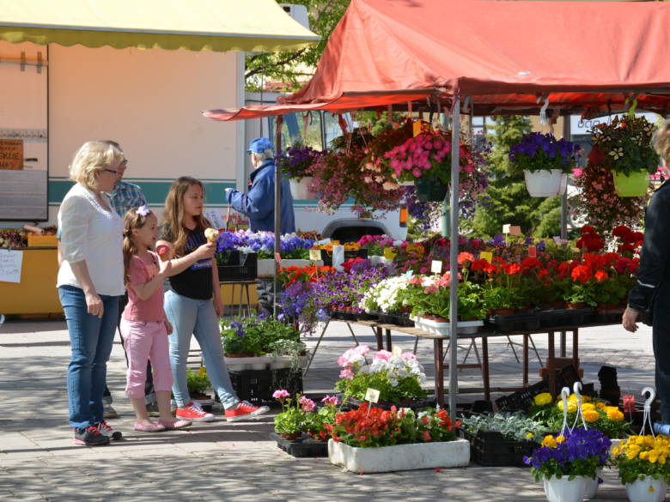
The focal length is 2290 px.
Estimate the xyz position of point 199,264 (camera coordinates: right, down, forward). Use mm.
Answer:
(-891, 91, 15078)

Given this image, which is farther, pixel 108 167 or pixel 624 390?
pixel 624 390

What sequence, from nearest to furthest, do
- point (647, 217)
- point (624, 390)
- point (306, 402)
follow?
point (647, 217) → point (306, 402) → point (624, 390)

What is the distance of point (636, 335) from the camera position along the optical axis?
1005 inches

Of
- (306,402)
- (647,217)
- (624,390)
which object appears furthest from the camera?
(624,390)

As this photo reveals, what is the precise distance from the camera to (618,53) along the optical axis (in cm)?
1448

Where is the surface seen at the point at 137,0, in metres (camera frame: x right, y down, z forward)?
(-2.22, -2.83, 25.78)

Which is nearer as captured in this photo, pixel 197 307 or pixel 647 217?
pixel 647 217

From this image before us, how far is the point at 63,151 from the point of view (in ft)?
89.6

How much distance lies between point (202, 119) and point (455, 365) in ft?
50.9

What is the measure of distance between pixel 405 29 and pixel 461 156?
91 centimetres

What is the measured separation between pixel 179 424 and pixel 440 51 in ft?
9.63

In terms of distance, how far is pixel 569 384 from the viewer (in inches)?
579

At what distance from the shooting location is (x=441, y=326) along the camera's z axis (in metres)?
13.5

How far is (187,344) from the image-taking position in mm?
15219

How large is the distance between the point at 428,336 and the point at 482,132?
9.91 feet

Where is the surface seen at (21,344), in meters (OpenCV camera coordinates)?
(-3.16, 0.94, 23.03)

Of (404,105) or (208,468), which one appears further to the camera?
(404,105)

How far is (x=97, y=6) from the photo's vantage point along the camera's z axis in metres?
24.9

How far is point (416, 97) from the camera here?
14336 mm

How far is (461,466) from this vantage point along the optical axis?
12.7 metres

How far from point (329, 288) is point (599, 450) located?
5.09 m

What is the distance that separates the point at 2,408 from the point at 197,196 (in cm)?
236
